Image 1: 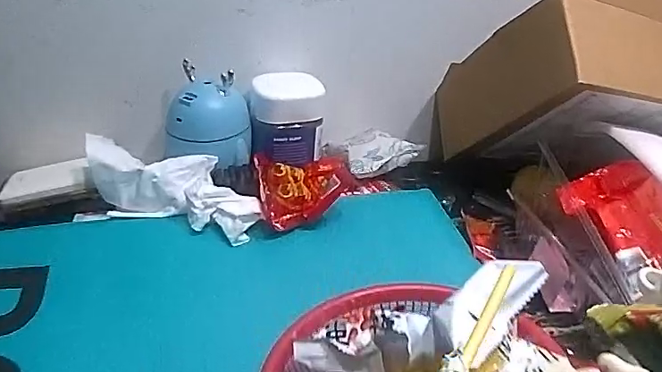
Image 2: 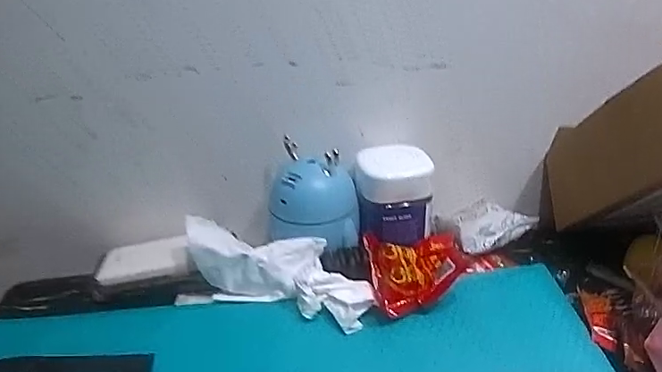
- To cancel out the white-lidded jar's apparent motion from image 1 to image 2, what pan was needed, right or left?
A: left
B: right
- B
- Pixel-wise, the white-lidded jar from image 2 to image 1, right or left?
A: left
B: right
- A
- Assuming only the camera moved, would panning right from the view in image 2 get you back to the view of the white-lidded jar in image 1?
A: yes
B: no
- A
